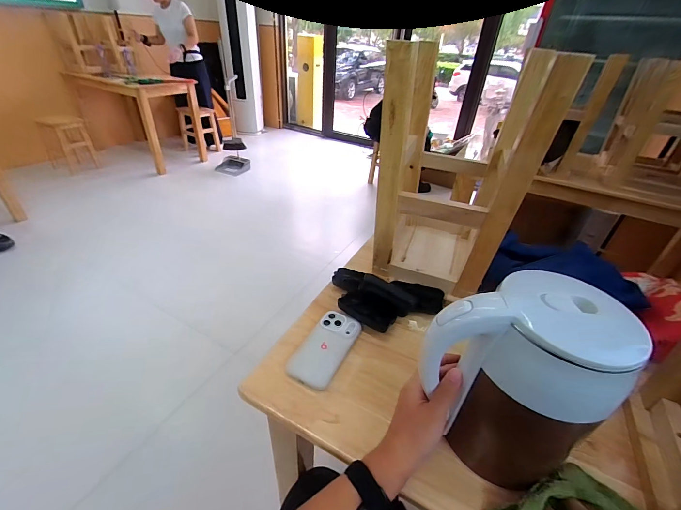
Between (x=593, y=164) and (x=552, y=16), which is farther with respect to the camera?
(x=552, y=16)

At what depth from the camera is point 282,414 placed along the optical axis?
1.473ft

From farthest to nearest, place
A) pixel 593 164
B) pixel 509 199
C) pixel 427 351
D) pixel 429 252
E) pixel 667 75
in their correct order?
pixel 593 164
pixel 667 75
pixel 429 252
pixel 509 199
pixel 427 351

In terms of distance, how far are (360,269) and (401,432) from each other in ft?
1.316

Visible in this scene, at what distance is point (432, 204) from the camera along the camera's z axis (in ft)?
1.817

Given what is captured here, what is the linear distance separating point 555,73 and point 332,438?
55.7cm

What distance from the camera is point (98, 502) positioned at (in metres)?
1.058

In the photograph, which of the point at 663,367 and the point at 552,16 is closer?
the point at 663,367

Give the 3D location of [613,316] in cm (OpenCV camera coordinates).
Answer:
(28.9, 6.5, 33.3)

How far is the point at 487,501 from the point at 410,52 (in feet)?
1.940

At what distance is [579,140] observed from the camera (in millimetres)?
1236

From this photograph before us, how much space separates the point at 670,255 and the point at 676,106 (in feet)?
2.418

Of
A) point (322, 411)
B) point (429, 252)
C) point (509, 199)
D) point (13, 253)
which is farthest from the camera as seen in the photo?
point (13, 253)

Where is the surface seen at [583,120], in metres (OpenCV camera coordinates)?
(0.956, -0.531, 1.238)

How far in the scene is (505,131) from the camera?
2.216 ft

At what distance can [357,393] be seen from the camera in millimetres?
479

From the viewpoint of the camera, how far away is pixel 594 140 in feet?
5.237

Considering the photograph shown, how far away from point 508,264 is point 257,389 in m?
0.538

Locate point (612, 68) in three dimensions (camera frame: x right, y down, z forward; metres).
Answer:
(0.991, -0.679, 1.145)

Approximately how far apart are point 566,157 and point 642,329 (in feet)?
4.068

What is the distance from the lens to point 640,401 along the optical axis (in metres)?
0.472

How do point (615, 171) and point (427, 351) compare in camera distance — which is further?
point (615, 171)

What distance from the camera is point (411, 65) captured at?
1.478 feet
